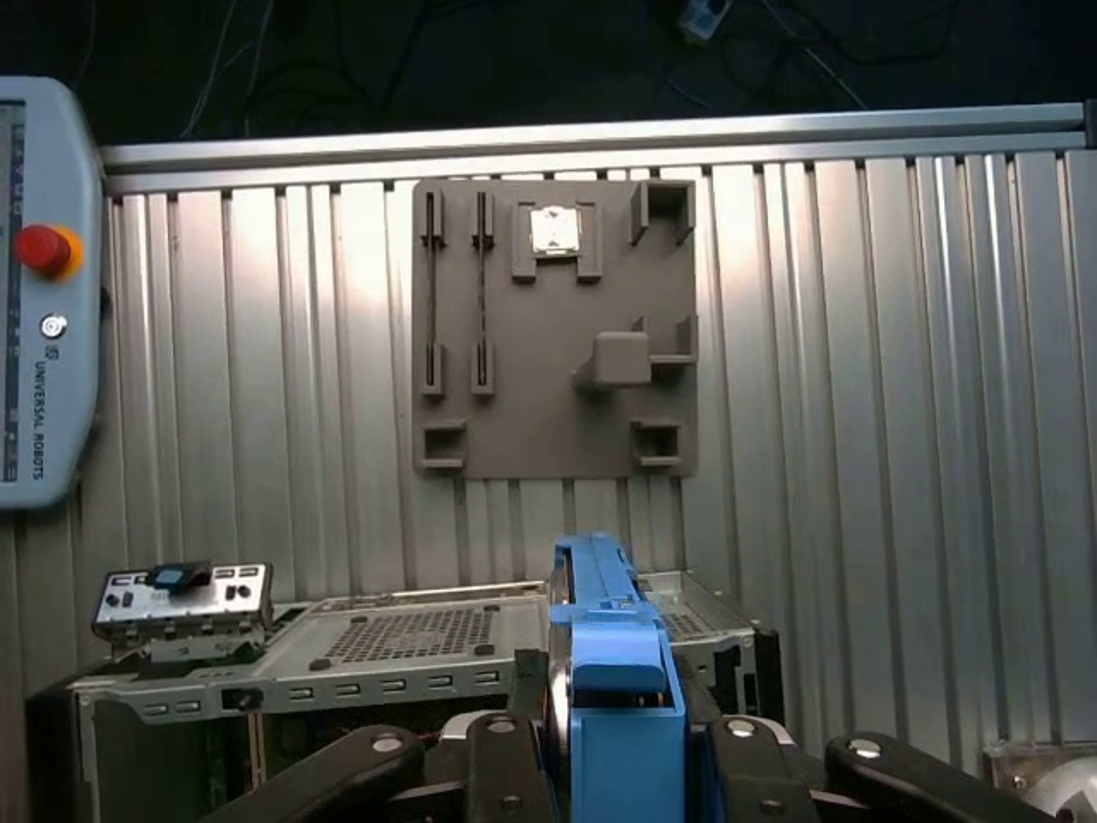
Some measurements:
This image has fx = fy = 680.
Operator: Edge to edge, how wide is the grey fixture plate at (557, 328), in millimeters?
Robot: 203 mm.
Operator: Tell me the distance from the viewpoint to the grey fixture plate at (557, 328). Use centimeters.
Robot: 49.4 cm.
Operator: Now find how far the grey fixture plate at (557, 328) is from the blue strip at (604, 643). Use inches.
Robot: 15.1 in.
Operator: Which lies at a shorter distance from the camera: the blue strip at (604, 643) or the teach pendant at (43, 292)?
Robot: The blue strip.
